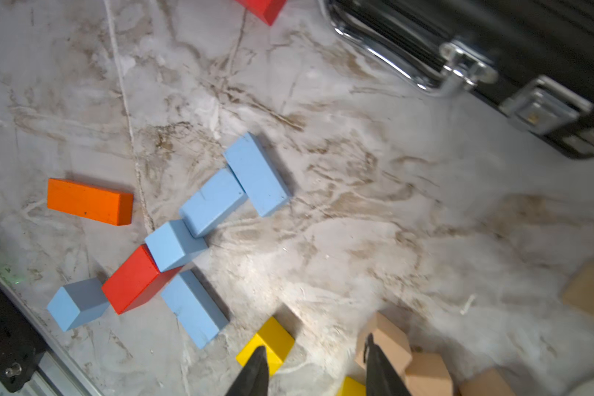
Tap the small matte light-blue block at 258,176 on its side nearest the orange bar. Does it scoot right or left as the camera sees it? Answer: right
If a bug swapped left and right in a detector, which object would it wrongly call the right one, the small matte light-blue block at 258,176 or the orange bar? Answer: the orange bar
If the gripper shifted slightly right, as seen from its camera, would its distance to the cube at 77,304 become larger or smaller? Answer: larger
After turning the picture upside down, would the orange bar end up nearer the bottom edge than the red block at 136,281? Answer: yes
For 'the gripper does not have the cube at 77,304 on its ___ side' to be accurate in the camera view, which word goes in the blank, right or left? Answer: right
